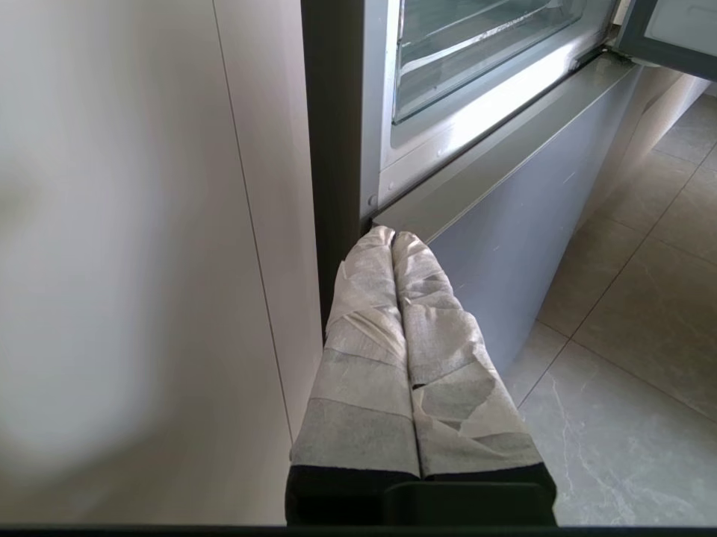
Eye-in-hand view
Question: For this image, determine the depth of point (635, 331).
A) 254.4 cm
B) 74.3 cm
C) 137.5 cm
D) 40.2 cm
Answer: C)

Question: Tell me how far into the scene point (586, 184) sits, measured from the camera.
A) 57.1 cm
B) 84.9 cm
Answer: B)

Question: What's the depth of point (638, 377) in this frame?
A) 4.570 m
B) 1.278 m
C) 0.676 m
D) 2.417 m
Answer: B)

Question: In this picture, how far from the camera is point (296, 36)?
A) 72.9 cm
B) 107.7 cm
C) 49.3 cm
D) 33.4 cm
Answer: D)

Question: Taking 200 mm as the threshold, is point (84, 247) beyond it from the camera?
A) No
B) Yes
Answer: B)

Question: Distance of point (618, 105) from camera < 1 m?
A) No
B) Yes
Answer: B)

